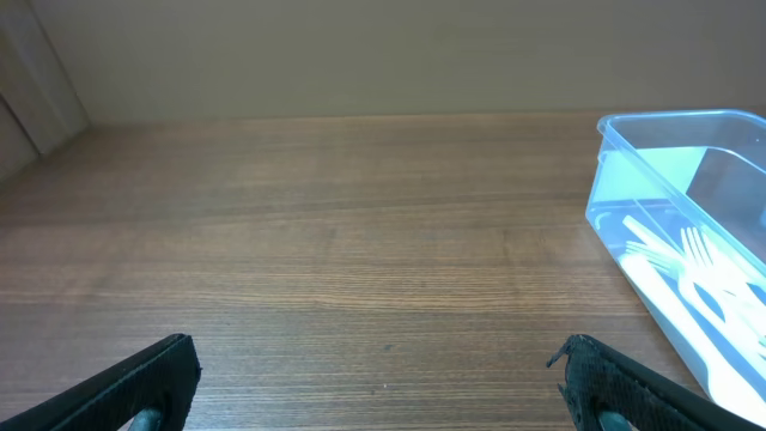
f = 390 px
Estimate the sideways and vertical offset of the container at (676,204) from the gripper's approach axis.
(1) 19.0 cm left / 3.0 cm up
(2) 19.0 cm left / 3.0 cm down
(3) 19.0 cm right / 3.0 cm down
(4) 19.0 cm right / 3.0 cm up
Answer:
3
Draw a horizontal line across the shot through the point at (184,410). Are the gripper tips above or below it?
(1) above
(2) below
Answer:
1
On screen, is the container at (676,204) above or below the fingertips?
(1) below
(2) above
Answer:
2
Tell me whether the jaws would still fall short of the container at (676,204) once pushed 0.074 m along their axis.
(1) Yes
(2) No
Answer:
1
